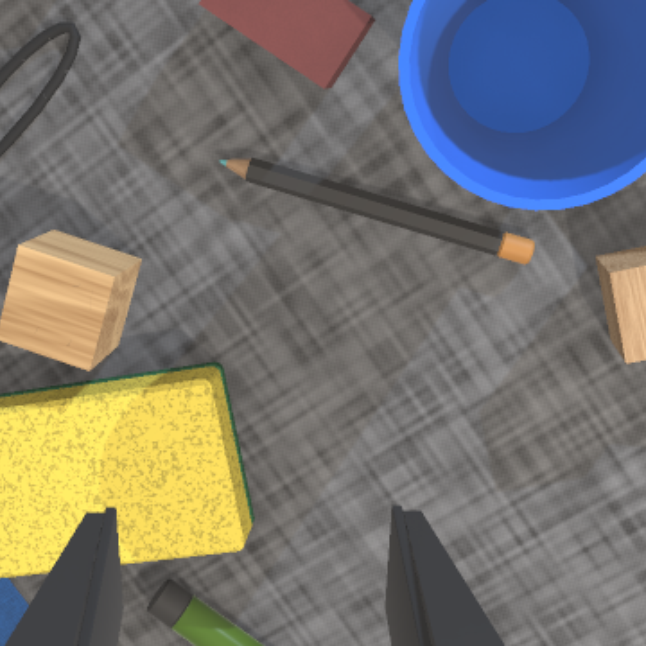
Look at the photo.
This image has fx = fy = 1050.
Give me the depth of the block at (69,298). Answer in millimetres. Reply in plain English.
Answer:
Around 398 millimeters.
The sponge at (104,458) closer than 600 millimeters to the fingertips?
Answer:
yep
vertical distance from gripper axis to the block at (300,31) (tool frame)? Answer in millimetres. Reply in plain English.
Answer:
That's 19 millimeters up, gripper frame.
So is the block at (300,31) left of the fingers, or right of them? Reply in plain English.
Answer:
My answer: right.
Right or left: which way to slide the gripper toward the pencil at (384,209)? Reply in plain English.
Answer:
It's right for the pencil at (384,209).
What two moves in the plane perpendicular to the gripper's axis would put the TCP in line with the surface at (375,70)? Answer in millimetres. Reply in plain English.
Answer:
That's 46 millimeters to the right and 1 millimeter up.
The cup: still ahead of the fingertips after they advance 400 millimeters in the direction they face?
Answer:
nope
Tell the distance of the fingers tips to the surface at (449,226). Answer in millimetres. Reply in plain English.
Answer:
My estimate: 274 millimeters.
